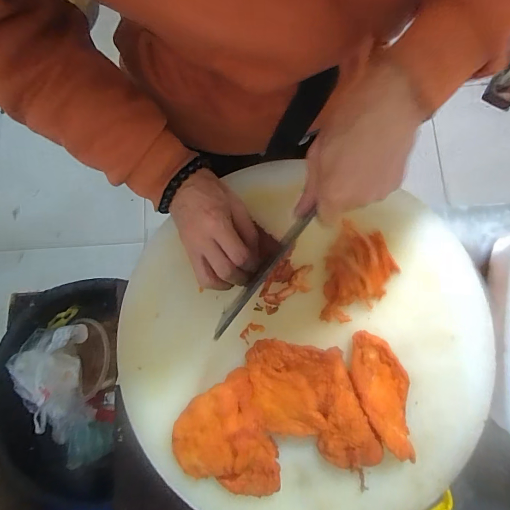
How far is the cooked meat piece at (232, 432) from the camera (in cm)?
34.5
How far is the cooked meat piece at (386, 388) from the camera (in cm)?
35.8
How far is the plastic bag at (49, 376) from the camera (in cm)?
66.4
